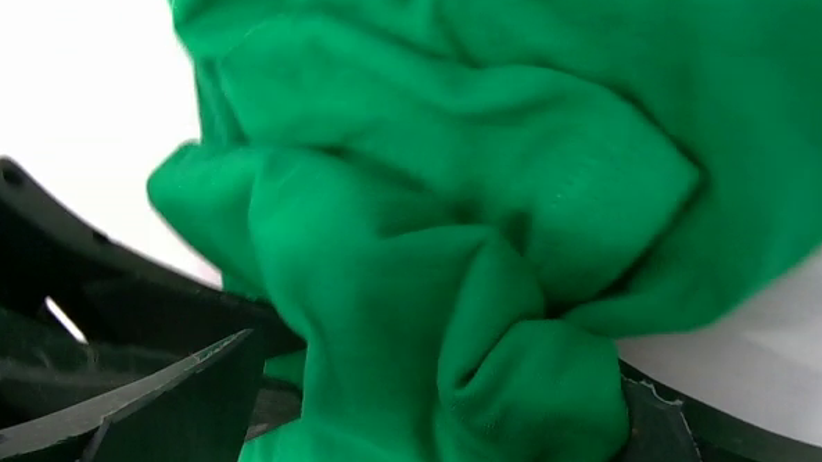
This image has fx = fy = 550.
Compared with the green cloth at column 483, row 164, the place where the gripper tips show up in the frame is lower.
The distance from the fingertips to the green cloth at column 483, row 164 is 2.1 in.
